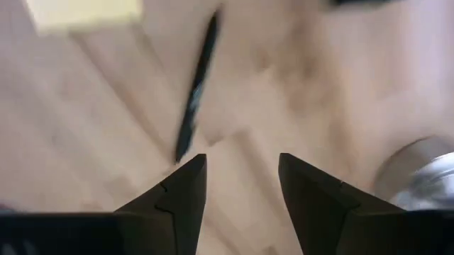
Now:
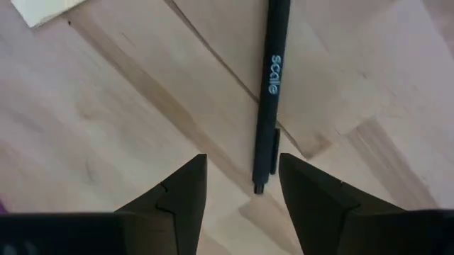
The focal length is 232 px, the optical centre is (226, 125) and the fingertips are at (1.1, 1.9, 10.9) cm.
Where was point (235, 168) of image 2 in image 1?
[157, 140]
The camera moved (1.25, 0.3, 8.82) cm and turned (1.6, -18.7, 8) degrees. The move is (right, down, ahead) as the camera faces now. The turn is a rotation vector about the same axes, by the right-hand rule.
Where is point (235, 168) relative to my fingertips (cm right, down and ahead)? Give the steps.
Match in image 1: (157, 140)
Lens distortion: small, but the shift is too small to rely on once the turn is undone
Depth ≈ 13.8 cm
Right of the camera = (x − centre x) × depth ÷ focal length = (235 − 226) × 13.8 ÷ 232 = 0.5 cm
Down from the camera = (y − centre y) × depth ÷ focal length = (168 − 125) × 13.8 ÷ 232 = 2.6 cm
From the fingertips = (right, down, depth) − fingertips = (0.5, 2.6, 13.8) − (1.1, 1.9, 10.9) = (-0.6, 0.7, 2.9) cm
Would closing now pinch that exact spot? no
